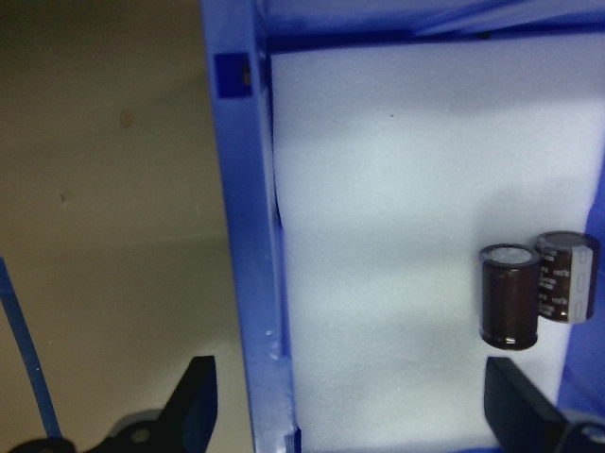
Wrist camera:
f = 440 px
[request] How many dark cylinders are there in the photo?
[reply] There are two dark cylinders.
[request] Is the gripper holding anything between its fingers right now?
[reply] No, there is nothing held between the gripper's fingers.
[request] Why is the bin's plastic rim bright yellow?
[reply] The bin's rim is actually blue, not yellow.
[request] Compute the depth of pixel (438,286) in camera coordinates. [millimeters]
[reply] around 264 mm
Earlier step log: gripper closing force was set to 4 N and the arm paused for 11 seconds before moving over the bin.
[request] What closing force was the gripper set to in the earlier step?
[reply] The gripper's closing force was set to 4 N.
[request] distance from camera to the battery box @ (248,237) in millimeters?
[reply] around 125 mm
